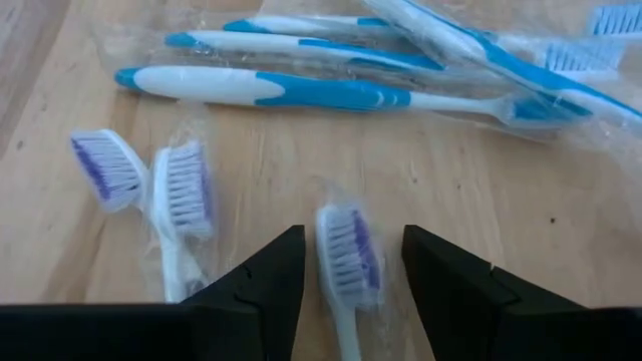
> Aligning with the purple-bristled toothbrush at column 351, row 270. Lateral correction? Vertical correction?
Left by 0.002m, then down by 0.004m.
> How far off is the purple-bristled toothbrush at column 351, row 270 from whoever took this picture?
0.099m.
